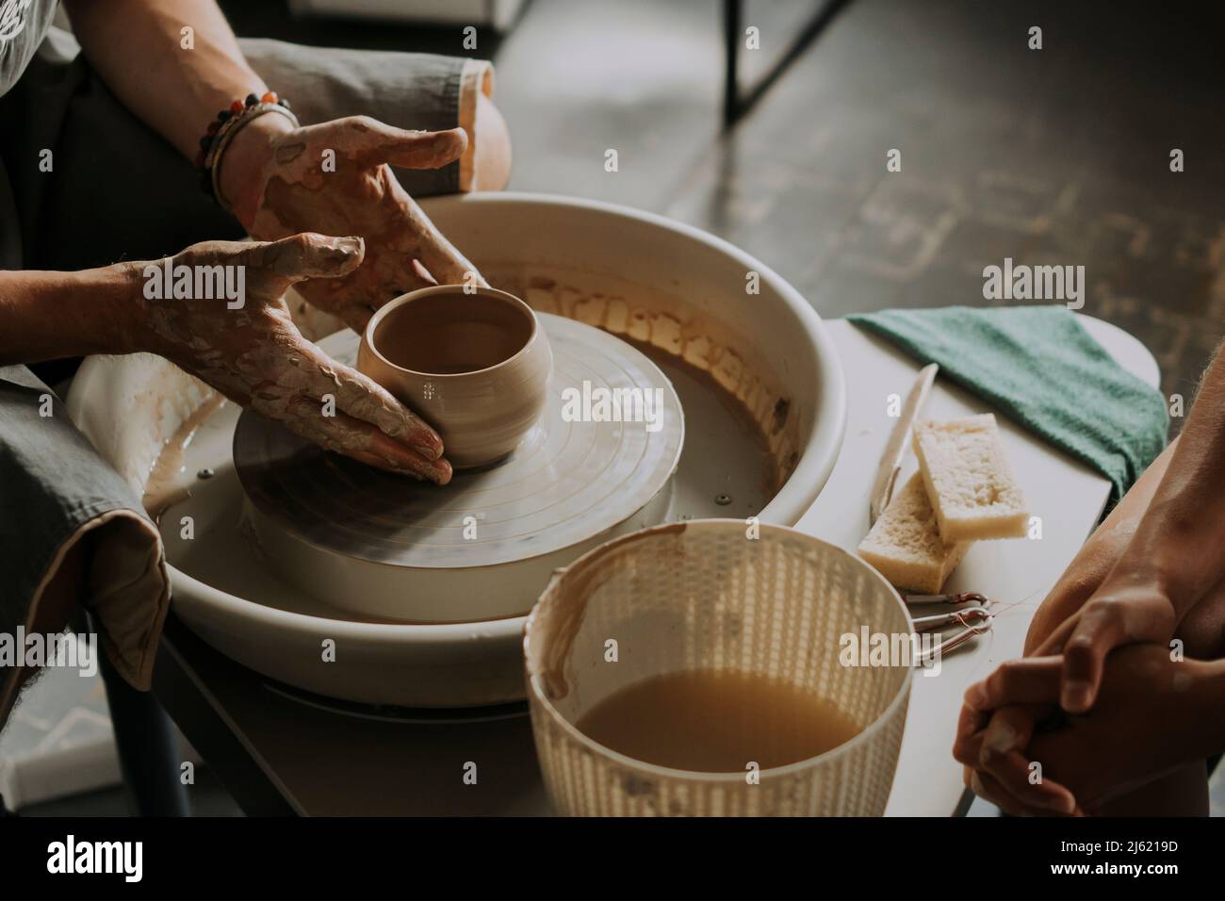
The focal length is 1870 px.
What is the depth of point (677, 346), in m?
1.453
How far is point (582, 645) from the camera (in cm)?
103.0
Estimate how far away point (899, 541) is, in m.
1.185
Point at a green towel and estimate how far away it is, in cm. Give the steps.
Location: (1040, 380)
Edges: (849, 317), (1163, 444)
Apparent span = sqrt((1163 - 849)^2 + (444 - 317)^2) = 339 px
Actual span ≈ 24.3 cm
Depth = focal length * actual span / apparent span = 1870 * 24.3 / 339 = 134.0 cm
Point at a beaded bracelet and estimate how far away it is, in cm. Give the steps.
Location: (228, 134)
Edges: (200, 188), (269, 90)
Apparent span = sqrt((269 - 200)^2 + (188 - 90)^2) = 120 px
Actual span ≈ 8.6 cm
Depth = focal length * actual span / apparent span = 1870 * 8.6 / 120 = 134.0 cm
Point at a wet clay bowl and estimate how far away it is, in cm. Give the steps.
Location: (464, 366)
Edges: (383, 306), (534, 422)
Apparent span = sqrt((534 - 383)^2 + (422 - 306)^2) = 190 px
Actual span ≈ 12.3 cm
Depth = focal length * actual span / apparent span = 1870 * 12.3 / 190 = 121.1 cm
